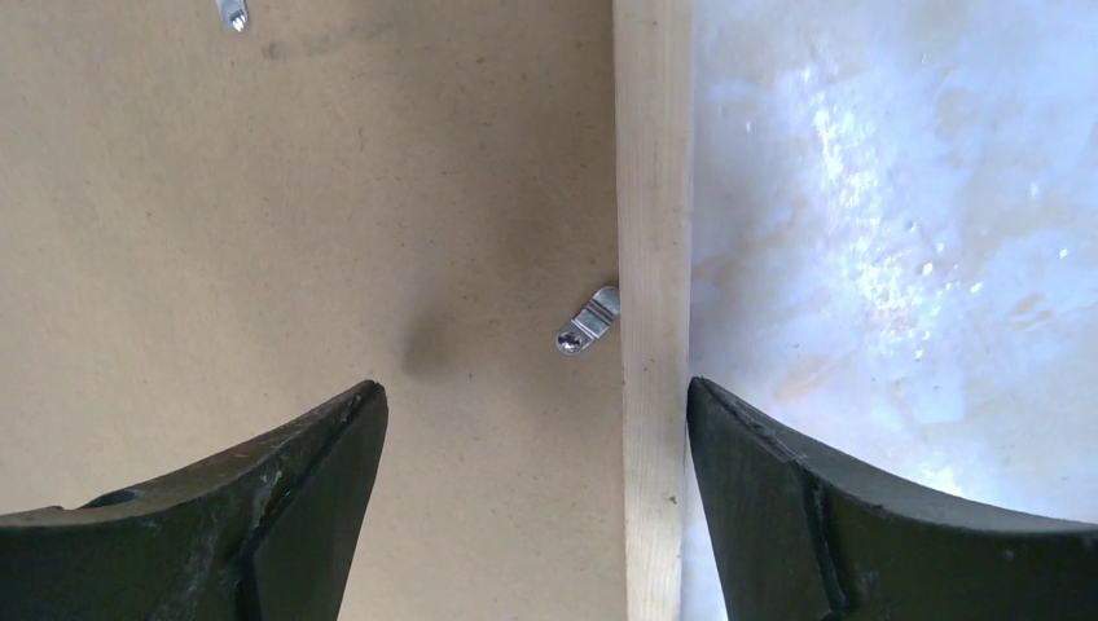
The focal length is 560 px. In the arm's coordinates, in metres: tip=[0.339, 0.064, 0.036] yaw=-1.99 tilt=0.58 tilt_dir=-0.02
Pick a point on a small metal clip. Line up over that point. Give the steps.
Small metal clip: pixel (588, 324)
Going straight down, the gripper lands at: (548, 367)
Error right in the image ~ 0.012 m
Error up in the image ~ 0.015 m
Image right, in the arm's axes = (cos(yaw), sin(yaw)) = (cos(-1.99), sin(-1.99)) = (-0.407, -0.913)
Image up, in the arm's axes = (-sin(yaw), cos(yaw)) = (0.913, -0.407)
Move = error right * image right + error up * image up = 0.012 * (-0.407, -0.913) + 0.015 * (0.913, -0.407) = (0.009, -0.017) m
Goal = tip + move = (0.339, 0.064) + (0.009, -0.017) = (0.348, 0.047) m
Distance to move = sqrt(0.009**2 + (-0.017)**2) = 0.019 m
Lined up before the move (within 0.02 m)? 0.019 < 0.02, so yes
